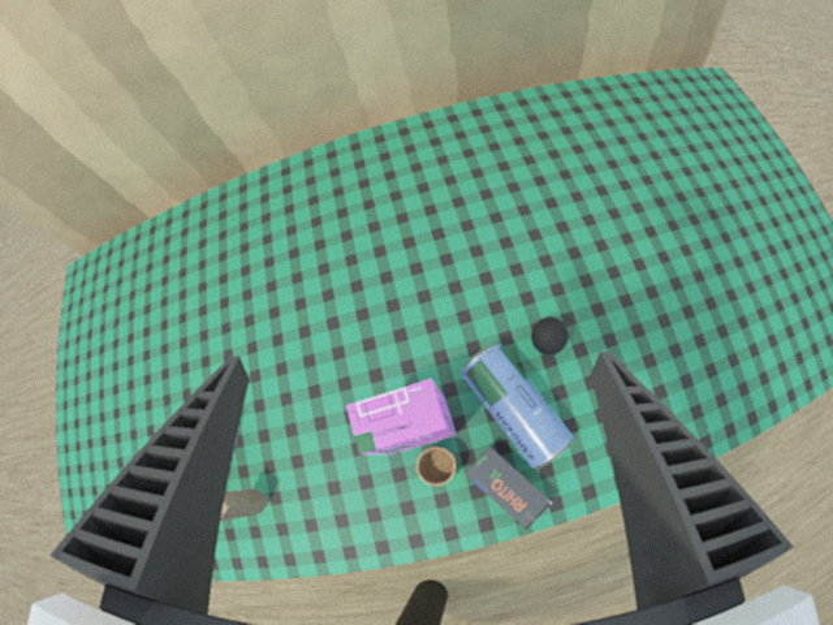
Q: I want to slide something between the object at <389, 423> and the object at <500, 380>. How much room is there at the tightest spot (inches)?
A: 1 inch.
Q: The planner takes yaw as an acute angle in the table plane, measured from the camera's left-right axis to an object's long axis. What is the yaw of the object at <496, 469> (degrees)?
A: 44°.
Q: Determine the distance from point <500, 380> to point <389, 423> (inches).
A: 5 inches.
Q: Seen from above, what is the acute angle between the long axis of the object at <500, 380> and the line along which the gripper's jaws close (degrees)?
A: 56°.
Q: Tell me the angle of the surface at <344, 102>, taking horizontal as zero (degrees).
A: 90°.
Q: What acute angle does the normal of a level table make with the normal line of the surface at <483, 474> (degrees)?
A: 0°.
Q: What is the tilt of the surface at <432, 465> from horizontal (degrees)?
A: 0°.
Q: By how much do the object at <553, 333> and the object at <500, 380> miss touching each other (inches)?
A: 1 inch.
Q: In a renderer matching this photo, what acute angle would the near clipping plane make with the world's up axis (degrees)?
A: 69°.
